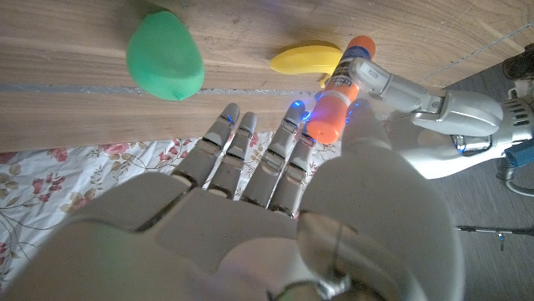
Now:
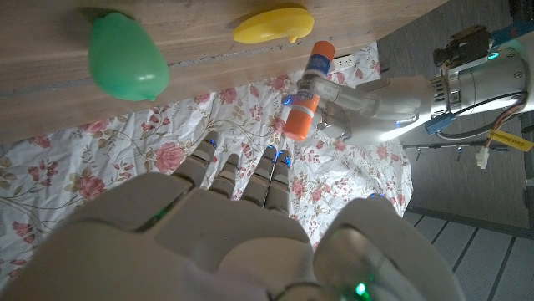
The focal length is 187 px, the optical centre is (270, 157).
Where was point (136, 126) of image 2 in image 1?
[154, 155]
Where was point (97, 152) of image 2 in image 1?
[107, 174]
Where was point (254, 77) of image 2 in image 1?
[277, 125]
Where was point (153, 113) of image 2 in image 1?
[174, 144]
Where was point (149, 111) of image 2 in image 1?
[171, 142]
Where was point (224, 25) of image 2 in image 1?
[263, 54]
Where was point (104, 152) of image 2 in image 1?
[115, 175]
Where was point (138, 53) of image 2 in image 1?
[179, 45]
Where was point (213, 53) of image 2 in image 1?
[245, 86]
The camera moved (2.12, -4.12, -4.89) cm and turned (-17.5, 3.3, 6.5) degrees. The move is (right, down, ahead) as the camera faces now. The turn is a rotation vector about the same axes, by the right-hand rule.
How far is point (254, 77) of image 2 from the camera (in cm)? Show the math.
Match in image 1: (277, 125)
Lens distortion: small, but non-square pixels can throw off triangulation
Depth by eye ≈ 62.3 cm
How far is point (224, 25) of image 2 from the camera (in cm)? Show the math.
Match in image 1: (263, 54)
Lens distortion: small, but non-square pixels can throw off triangulation
Depth by eye ≈ 27.5 cm
